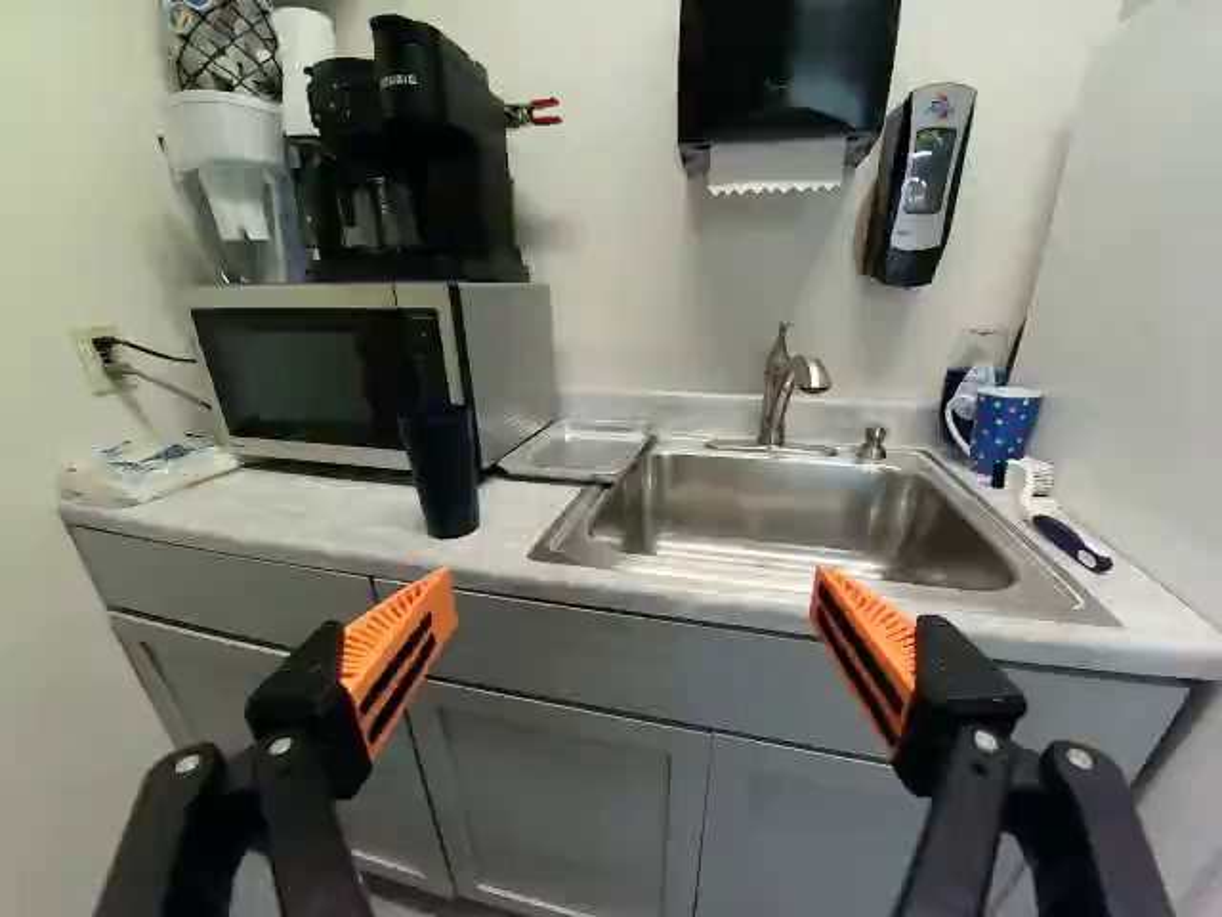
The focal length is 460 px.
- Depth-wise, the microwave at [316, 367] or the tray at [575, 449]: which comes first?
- the microwave
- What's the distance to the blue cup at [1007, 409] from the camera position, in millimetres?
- 743 mm
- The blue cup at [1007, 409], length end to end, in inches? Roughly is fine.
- 5 in
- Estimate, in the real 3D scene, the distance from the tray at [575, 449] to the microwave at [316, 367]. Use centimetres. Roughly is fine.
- 46 cm
